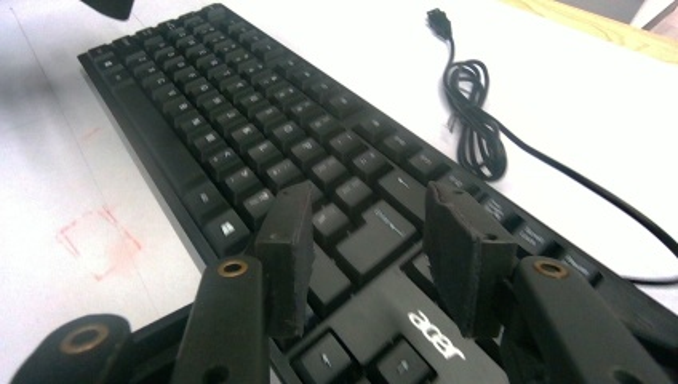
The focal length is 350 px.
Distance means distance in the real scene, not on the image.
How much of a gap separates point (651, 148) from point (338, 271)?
21.7cm

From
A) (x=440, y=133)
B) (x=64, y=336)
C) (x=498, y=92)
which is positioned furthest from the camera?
(x=498, y=92)

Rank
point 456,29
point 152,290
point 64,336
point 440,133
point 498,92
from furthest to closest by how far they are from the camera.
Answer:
point 456,29
point 498,92
point 440,133
point 152,290
point 64,336

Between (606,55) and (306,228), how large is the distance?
0.329 meters

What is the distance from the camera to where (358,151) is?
186mm

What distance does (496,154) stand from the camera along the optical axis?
0.181 meters

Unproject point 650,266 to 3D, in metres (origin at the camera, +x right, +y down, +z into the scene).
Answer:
(0.148, 0.036, 0.164)

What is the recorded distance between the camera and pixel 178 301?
15.6cm

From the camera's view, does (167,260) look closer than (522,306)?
No

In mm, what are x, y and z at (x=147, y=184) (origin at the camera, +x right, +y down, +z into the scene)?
(-111, -4, 201)

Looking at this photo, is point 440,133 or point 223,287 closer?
point 223,287

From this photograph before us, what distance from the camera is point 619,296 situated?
0.134 meters

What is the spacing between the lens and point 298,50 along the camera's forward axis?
0.963ft

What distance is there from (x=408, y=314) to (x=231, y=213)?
3.56 inches

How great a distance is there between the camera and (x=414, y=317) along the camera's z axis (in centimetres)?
13.3

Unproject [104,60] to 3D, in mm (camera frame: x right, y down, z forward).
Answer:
(-173, -97, 256)

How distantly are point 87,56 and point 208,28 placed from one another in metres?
0.095

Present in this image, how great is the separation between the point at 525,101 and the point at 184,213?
23.5 centimetres

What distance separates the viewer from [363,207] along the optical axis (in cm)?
16.3

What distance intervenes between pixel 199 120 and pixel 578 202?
22.0 cm

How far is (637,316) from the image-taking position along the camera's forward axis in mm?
124

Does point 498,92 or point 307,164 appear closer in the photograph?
point 307,164

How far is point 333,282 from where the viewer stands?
0.459ft
